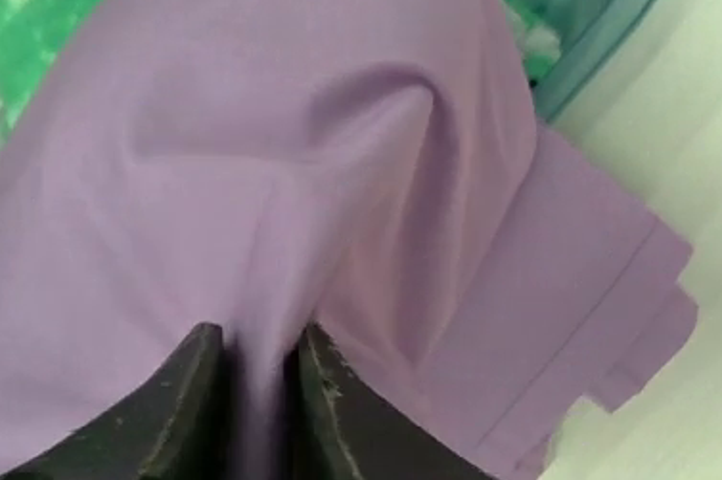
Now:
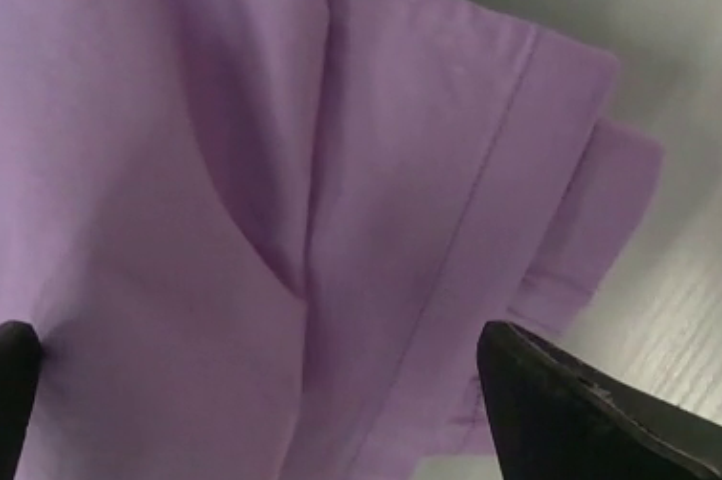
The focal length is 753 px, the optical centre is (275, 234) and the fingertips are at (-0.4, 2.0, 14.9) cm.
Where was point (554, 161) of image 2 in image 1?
[652, 298]
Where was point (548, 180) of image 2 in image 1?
[645, 309]
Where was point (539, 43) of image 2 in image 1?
[657, 224]
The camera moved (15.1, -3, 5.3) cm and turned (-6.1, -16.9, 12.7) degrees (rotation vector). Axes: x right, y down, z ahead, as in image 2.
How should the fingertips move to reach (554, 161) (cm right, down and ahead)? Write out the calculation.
Same point in image 1: (652, 298)
Lens distortion: small
Without the rotation = (652, 298) rotated by (6.1, 16.9, -12.7) degrees = (986, 90)
Shift in x = 986 − 554 = 432 px
Pixels from centre = 986 − 275 = 711 px
Depth = (focal length × move right − pixels from centre × move ahead) ÷ shift = (753 × 15.1 − 711 × 5.3) ÷ 432 = (11370.3 − 3768.3) ÷ 432 = 7602 ÷ 432 = 17.6 cm
Right of the camera = (x − centre x) × depth ÷ focal length = (554 − 275) × 17.6 ÷ 753 = 6.5 cm
Down from the camera = (y − centre y) × depth ÷ focal length = (161 − 234) × 17.6 ÷ 753 = -1.7 cm
Offset = (right, down, depth) − fingertips = (6.5, -1.7, 17.6) − (-0.4, 2.0, 14.9) = (6.9, -3.7, 2.7) cm
If I closed now, would that point be between the fingertips? no
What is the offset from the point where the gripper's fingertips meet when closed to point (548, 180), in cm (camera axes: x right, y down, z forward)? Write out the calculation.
Same point in image 1: (645, 309)
Lens distortion: small
Without the rotation = (645, 309) rotated by (6.1, 16.9, -12.7) degrees = (978, 106)
Shift in x = 978 − 548 = 430 px
Pixels from centre = 978 − 275 = 703 px
Depth = (focal length × move right − pixels from centre × move ahead) ÷ shift = (753 × 15.1 − 703 × 5.3) ÷ 430 = (11370.3 − 3725.9) ÷ 430 = 7644.4 ÷ 430 = 17.8 cm
Right of the camera = (x − centre x) × depth ÷ focal length = (548 − 275) × 17.8 ÷ 753 = 6.5 cm
Down from the camera = (y − centre y) × depth ÷ focal length = (180 − 234) × 17.8 ÷ 753 = -1.3 cm
Offset = (right, down, depth) − fingertips = (6.5, -1.3, 17.8) − (-0.4, 2.0, 14.9) = (6.9, -3.3, 2.9) cm
If I closed now, would that point be between the fingertips? no
